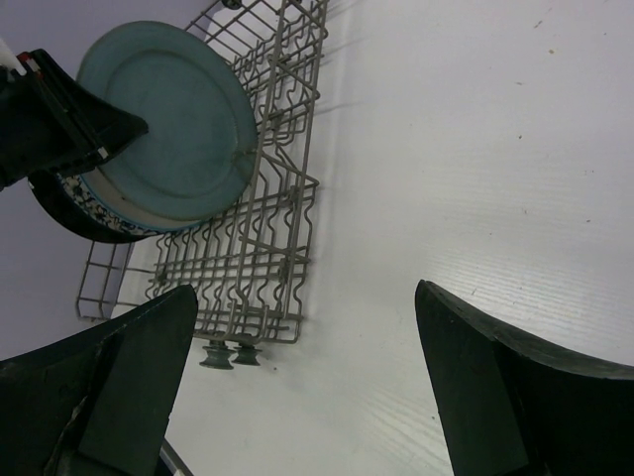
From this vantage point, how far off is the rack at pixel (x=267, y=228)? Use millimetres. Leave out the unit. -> 464
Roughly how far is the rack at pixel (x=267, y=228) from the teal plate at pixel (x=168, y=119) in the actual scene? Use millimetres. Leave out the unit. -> 166
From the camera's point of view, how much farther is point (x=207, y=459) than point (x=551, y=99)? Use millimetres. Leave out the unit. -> 156
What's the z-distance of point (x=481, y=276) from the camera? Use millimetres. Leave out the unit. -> 280
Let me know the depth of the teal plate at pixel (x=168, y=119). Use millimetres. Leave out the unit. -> 440
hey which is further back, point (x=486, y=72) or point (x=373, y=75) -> point (x=373, y=75)
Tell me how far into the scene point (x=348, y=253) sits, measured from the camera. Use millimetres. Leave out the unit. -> 373
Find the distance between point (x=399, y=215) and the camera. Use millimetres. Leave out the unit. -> 343
